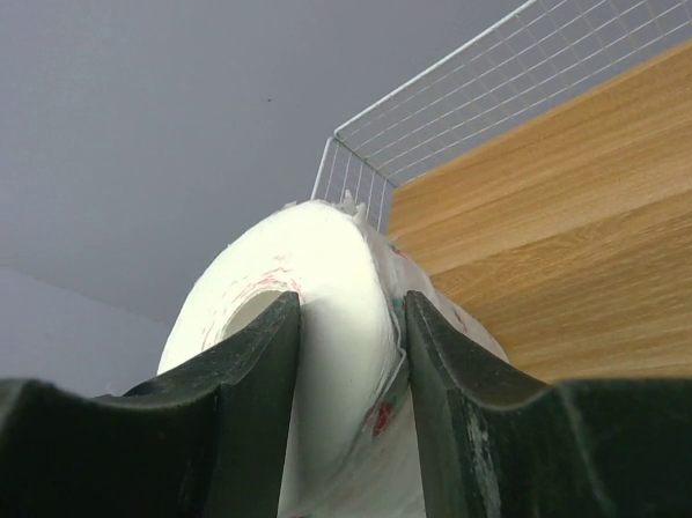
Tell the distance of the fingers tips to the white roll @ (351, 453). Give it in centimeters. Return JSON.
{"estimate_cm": 4.7}
